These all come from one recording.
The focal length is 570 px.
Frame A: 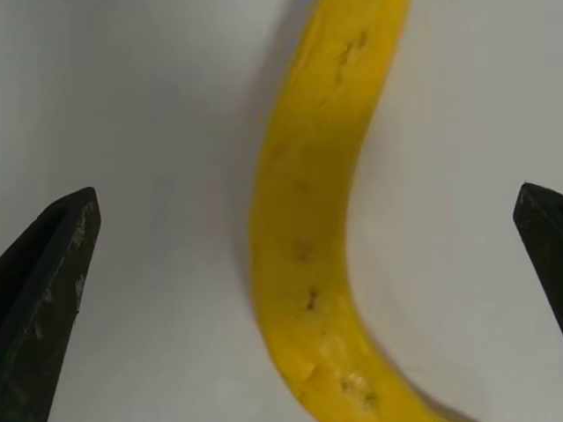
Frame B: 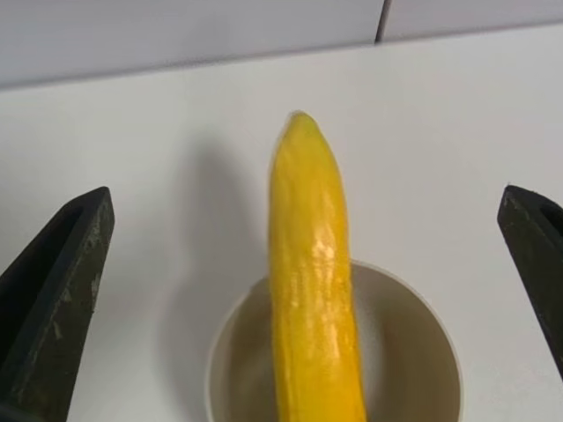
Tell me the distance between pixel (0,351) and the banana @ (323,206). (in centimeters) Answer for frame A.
13.5 cm
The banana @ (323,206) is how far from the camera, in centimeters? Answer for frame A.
19.4 cm
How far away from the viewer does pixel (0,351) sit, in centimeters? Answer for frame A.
7.1 cm
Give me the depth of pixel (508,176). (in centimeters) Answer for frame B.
34.6 cm
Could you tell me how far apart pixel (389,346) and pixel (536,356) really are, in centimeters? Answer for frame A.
5.4 cm
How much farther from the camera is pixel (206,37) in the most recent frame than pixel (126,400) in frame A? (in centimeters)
11.8 cm
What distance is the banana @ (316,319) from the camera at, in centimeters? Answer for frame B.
22.3 cm
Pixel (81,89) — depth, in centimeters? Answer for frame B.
37.3 cm
